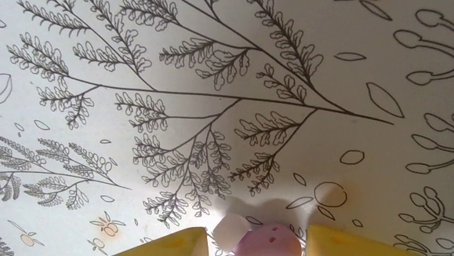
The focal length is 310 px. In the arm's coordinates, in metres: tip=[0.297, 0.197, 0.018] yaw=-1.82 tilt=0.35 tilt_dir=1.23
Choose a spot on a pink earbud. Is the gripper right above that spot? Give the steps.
Pink earbud: pixel (269, 254)
Going straight down, the gripper lands at: (257, 239)
Gap right in the picture ≈ 0.004 m
Gap up in the picture ≈ -0.003 m
Picture right, in the arm's axes = (cos(yaw), sin(yaw)) = (cos(-1.82), sin(-1.82)) = (-0.247, -0.969)
Picture up, in the arm's axes = (-sin(yaw), cos(yaw)) = (0.969, -0.247)
Move = gap right × picture right + gap up × picture up = 0.004 × (-0.247, -0.969) + (-0.003) × (0.969, -0.247) = (-0.004, -0.003) m
Goal = tip + move = (0.297, 0.197) + (-0.004, -0.003) = (0.293, 0.194) m
Length of the move = √((-0.004)² + (-0.003)²) = 0.005 m
Lined up (within 0.02 m)? 0.005 < 0.02, so yes
